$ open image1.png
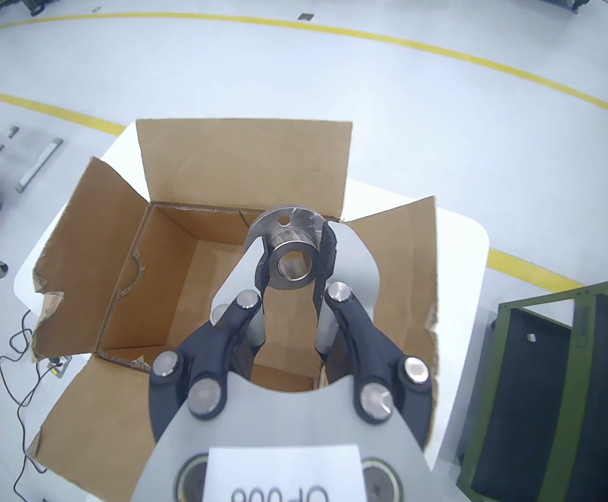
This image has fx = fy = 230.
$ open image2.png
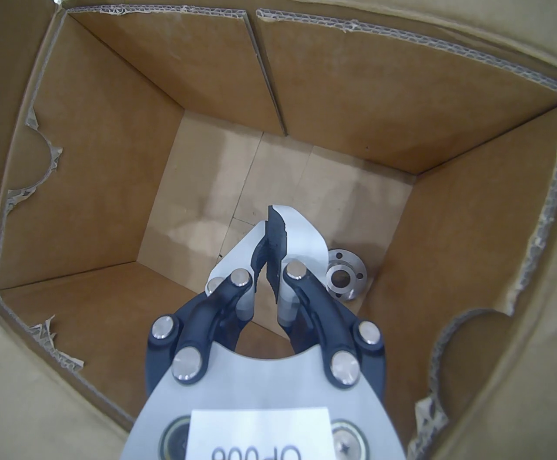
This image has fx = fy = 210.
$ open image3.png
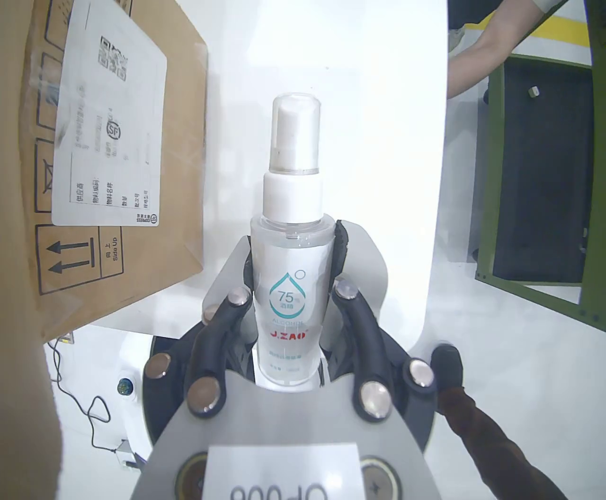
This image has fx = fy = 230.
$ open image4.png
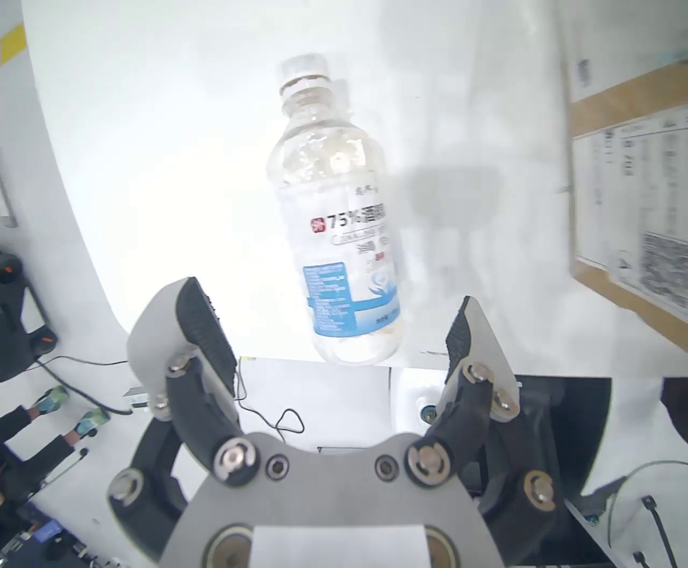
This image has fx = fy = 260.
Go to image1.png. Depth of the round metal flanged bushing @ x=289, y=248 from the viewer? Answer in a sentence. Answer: Along the camera's viewing axis, the round metal flanged bushing @ x=289, y=248 is 13 cm out.
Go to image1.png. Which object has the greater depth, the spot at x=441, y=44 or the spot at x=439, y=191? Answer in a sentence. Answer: When the spot at x=441, y=44 and the spot at x=439, y=191 are compared by camera distance, the farther is the spot at x=441, y=44.
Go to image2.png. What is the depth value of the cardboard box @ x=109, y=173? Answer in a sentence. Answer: Along the camera's viewing axis, the cardboard box @ x=109, y=173 is 21 cm out.
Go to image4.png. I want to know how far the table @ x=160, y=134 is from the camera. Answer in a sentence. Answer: The z-distance from the camera to the table @ x=160, y=134 is 20 cm.
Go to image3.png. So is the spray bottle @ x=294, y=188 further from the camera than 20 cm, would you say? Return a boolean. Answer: False
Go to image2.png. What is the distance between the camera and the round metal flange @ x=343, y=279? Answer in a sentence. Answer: The round metal flange @ x=343, y=279 appears at a camera distance of 22 cm.
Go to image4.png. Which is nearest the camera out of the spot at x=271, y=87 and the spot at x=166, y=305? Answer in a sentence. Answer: Weighing the spot at x=271, y=87 against the spot at x=166, y=305 for camera distance, the nearer is the spot at x=166, y=305.
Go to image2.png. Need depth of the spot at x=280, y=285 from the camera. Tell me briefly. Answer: The spot at x=280, y=285 sits 8 cm from the camera.
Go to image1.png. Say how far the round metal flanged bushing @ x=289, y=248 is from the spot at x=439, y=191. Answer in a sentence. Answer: Measured point to point, the round metal flanged bushing @ x=289, y=248 and the spot at x=439, y=191 are 138 cm apart.
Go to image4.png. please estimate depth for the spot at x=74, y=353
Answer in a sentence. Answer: The z-distance from the camera to the spot at x=74, y=353 is 136 cm.
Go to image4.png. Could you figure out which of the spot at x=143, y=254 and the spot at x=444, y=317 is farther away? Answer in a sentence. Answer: In terms of distance to the camera, between the spot at x=143, y=254 and the spot at x=444, y=317 the larger belongs to the spot at x=143, y=254.
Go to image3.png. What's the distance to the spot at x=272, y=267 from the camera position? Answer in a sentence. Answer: The estimated depth of the spot at x=272, y=267 from the camera is 10 cm.
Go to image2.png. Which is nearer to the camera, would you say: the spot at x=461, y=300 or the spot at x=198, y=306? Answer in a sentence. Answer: Of the spot at x=461, y=300 and the spot at x=198, y=306, the one in front from the camera's view is the spot at x=198, y=306.
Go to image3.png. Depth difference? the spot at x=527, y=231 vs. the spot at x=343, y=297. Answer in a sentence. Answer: The extra depth of the spot at x=527, y=231 over the spot at x=343, y=297 is 56 cm.
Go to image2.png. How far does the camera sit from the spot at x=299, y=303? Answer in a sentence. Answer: The estimated depth of the spot at x=299, y=303 from the camera is 8 cm.
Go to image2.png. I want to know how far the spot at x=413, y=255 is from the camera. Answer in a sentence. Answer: The distance from the camera to the spot at x=413, y=255 is 16 cm.
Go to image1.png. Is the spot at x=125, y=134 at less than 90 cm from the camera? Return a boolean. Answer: True
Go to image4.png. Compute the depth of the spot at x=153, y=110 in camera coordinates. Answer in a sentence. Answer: The estimated depth of the spot at x=153, y=110 from the camera is 20 cm.
